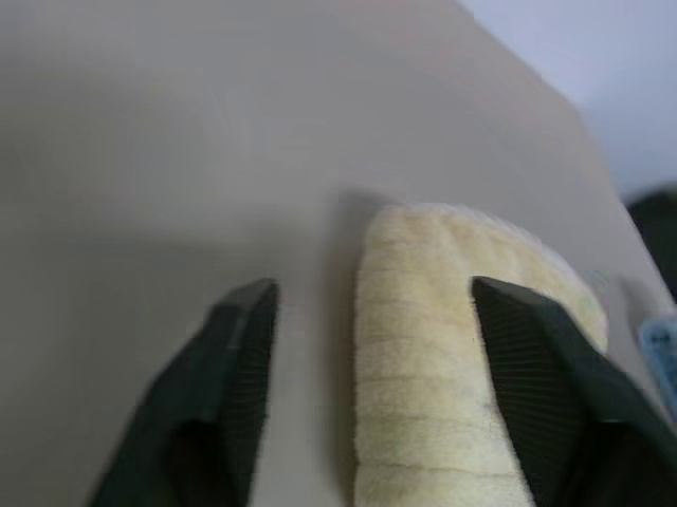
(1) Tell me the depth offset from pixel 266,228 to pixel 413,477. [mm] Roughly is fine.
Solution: -24 millimetres.
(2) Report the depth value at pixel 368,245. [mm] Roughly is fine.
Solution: 164 millimetres.
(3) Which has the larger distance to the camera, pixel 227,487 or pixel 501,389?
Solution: Pixel 501,389.
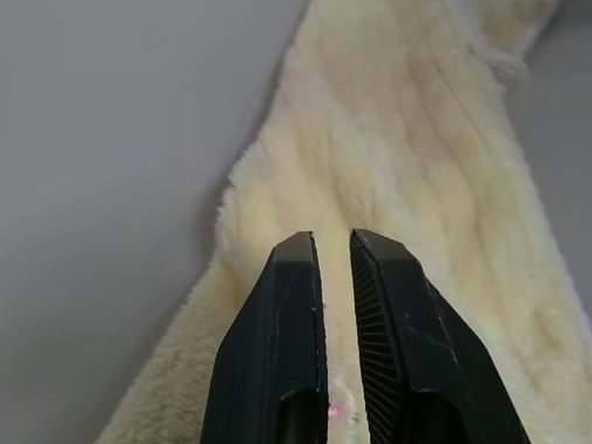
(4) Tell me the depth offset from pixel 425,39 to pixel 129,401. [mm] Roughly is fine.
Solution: -99 millimetres.
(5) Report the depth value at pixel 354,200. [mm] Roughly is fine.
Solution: 157 millimetres.
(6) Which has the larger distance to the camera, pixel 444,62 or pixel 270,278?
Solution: Pixel 444,62.
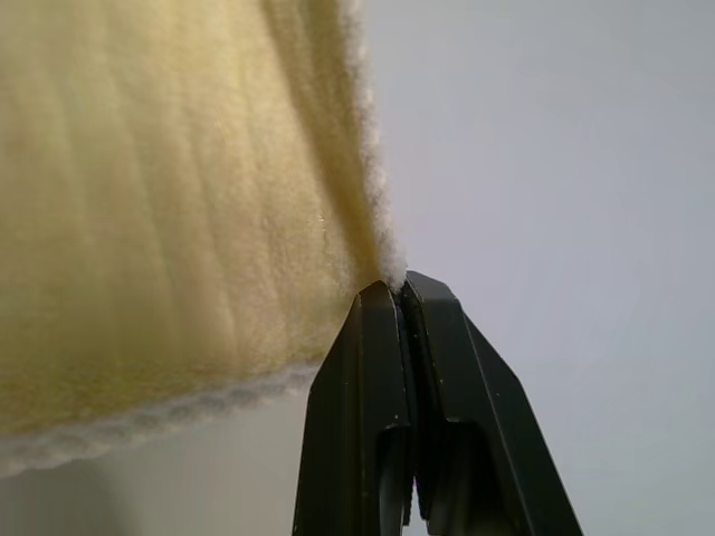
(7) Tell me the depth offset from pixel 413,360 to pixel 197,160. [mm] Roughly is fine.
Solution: 37 millimetres.
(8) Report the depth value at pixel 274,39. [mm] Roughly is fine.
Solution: 112 millimetres.
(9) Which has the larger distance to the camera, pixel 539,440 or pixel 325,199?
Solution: Pixel 325,199.
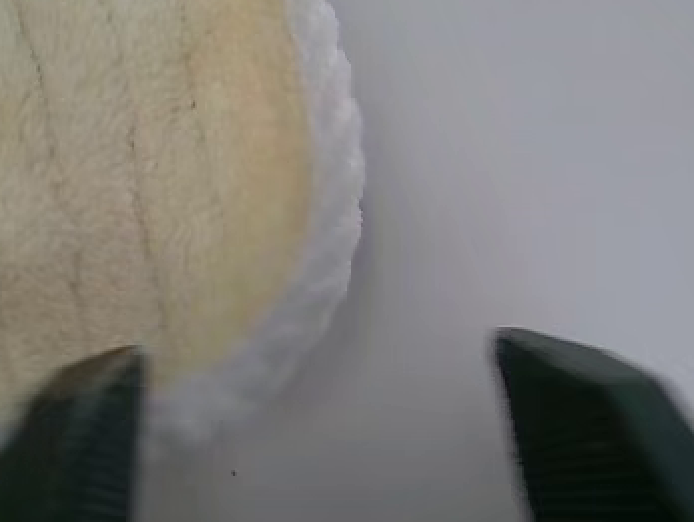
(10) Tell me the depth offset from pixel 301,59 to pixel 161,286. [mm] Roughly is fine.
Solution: -23 millimetres.
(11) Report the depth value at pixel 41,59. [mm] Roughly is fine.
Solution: 116 millimetres.
